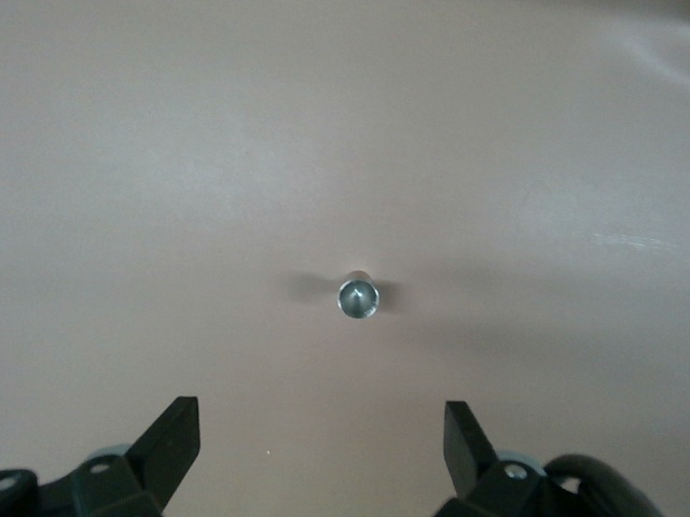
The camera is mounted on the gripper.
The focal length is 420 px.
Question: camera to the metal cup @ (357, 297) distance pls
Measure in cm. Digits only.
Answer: 51.1

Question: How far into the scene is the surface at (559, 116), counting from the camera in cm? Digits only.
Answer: 58.2

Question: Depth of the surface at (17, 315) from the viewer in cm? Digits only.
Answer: 63.1

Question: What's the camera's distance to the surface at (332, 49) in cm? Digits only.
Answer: 57.9

